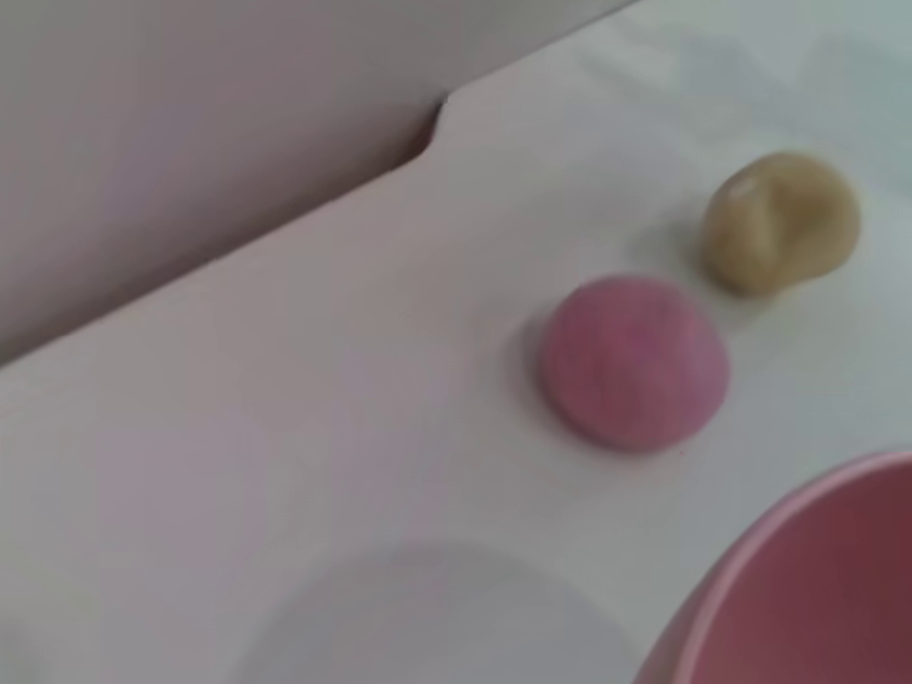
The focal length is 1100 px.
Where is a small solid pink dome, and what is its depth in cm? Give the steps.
Location: (635, 369)
Edge pixels: (566, 298), (696, 429)
Size in the image = √((696 - 566)² + (429 - 298)²) = 185 px
Real size ≈ 6.4 cm
Depth = focal length × real size / size in the image = 1100 × 6.4 / 185 = 38.1 cm
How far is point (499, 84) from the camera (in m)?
0.525
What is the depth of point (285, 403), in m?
0.379
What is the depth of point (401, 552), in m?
0.352
